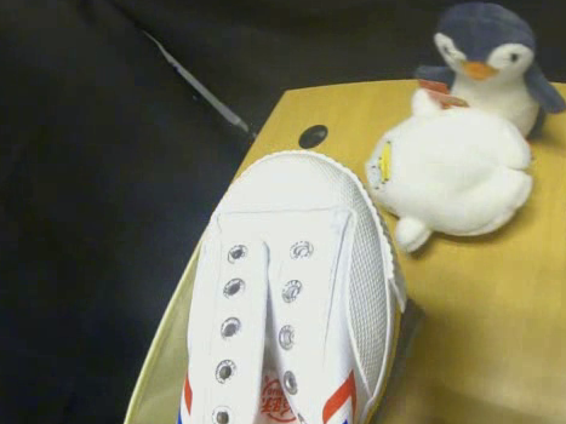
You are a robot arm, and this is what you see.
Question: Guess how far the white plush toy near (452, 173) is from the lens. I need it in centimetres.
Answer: about 34.9 centimetres

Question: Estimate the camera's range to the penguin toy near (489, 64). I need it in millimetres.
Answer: about 309 millimetres

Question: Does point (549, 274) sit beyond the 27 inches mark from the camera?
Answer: no

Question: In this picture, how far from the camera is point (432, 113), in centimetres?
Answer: about 38.9 centimetres

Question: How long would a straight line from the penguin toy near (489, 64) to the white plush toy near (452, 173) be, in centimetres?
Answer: about 12.8 centimetres

